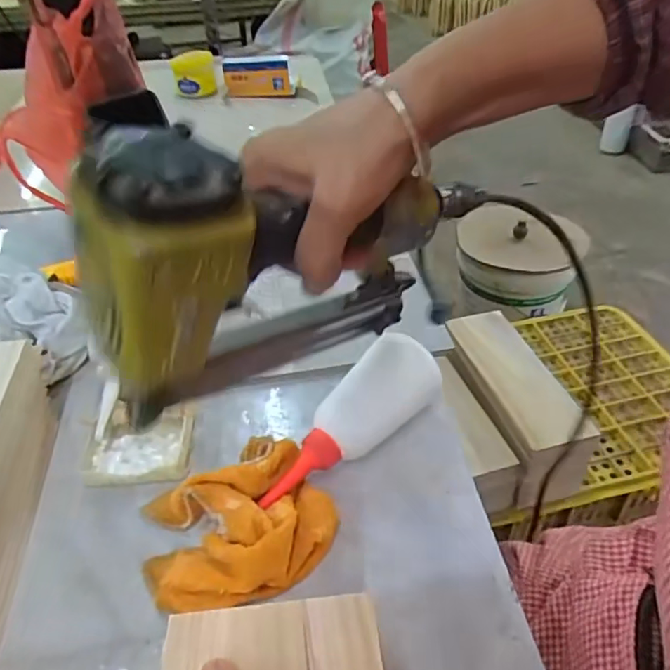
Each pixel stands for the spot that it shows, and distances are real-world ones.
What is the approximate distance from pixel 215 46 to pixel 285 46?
27.0 cm

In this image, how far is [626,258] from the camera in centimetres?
177.7

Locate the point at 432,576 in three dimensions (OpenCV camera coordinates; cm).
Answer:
(6.2, 15.3, 35.1)

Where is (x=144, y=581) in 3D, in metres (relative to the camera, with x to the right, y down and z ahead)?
(-0.122, 0.158, 0.355)

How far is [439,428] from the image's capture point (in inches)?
17.17

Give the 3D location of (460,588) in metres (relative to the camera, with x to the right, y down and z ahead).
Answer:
(0.078, 0.157, 0.343)

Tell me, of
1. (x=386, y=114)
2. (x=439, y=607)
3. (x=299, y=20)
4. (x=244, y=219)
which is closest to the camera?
(x=244, y=219)

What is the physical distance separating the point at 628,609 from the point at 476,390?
0.485m

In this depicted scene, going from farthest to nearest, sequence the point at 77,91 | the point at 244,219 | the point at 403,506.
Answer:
1. the point at 77,91
2. the point at 403,506
3. the point at 244,219

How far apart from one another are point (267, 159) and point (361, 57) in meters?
1.797

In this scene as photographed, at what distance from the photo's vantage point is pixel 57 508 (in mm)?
393

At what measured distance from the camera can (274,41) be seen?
1.774m

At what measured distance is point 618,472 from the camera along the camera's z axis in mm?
856

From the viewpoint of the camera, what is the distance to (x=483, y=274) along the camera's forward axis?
130.3 cm

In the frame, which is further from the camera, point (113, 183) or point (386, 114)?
point (386, 114)

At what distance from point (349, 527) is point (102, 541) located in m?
0.169

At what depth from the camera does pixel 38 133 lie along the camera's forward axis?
0.538m

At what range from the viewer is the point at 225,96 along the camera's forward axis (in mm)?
1038

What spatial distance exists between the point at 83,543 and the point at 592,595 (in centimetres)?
33.0

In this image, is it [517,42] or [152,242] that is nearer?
[152,242]

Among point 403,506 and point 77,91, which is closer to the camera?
point 403,506

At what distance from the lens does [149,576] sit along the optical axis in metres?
0.354

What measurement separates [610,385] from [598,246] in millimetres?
972
